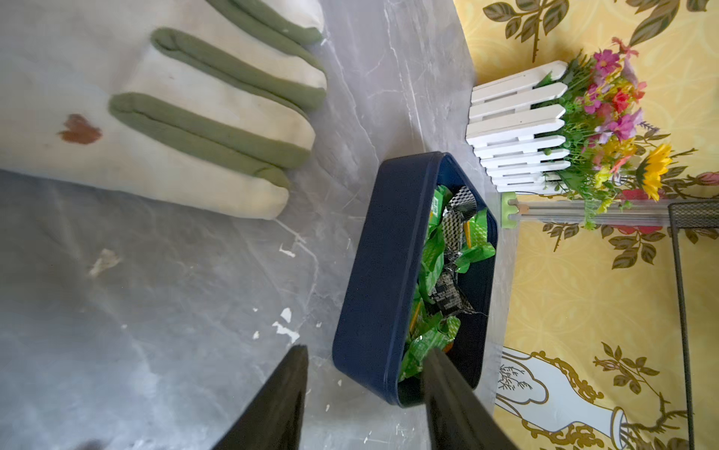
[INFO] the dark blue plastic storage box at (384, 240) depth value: 20.3 centimetres
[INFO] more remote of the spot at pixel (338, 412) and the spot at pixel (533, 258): The spot at pixel (533, 258)
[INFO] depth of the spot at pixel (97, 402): 10.5 centimetres
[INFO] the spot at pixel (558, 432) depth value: 52.1 centimetres
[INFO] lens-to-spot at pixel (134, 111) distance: 10.5 centimetres
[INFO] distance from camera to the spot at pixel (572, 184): 39.0 centimetres
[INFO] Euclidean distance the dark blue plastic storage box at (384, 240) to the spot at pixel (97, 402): 17.2 centimetres
